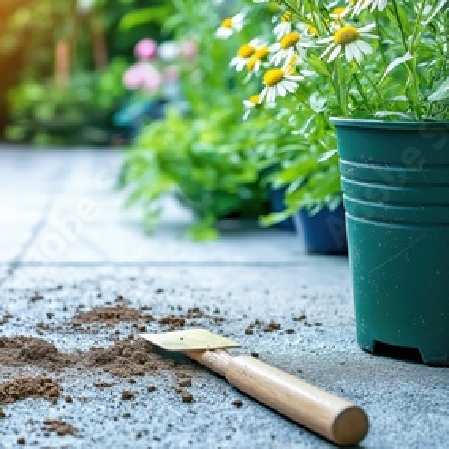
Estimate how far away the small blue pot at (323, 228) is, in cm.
284.4
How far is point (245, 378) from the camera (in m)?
1.499
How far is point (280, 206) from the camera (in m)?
3.189
